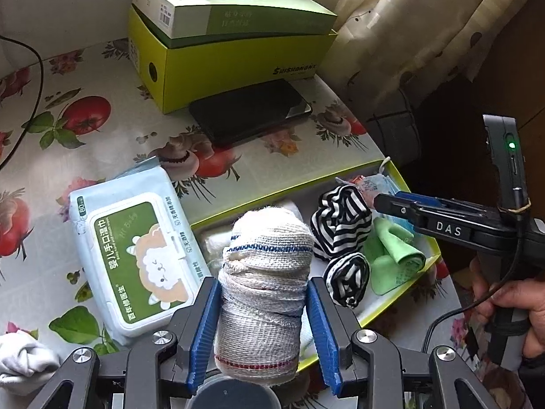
### The black phone or the white woven cloth @ (263,275), which one is longer in real life?
the black phone

### Horizontal direction for moving the yellow-green box @ (179,76) to the white woven cloth @ (263,275)? (left/right)
right

### If the robot picked up the white woven cloth @ (263,275) and carried it over to the yellow-green box @ (179,76), would it move up or down in the image?
up

